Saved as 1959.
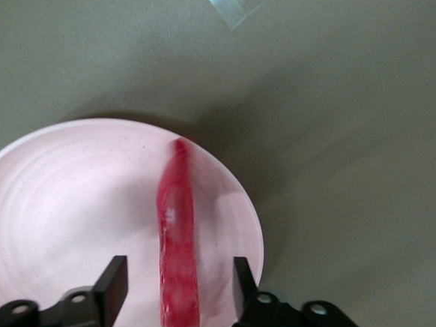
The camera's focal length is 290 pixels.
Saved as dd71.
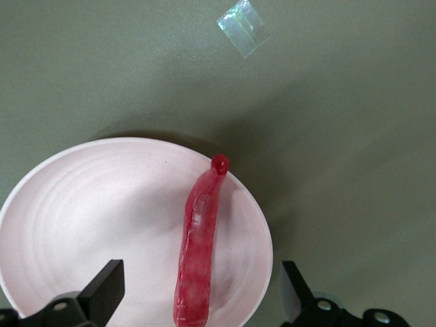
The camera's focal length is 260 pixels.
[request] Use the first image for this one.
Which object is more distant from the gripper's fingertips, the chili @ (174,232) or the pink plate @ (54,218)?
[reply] The pink plate.
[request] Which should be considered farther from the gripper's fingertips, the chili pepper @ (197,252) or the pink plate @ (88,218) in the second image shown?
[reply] The pink plate.
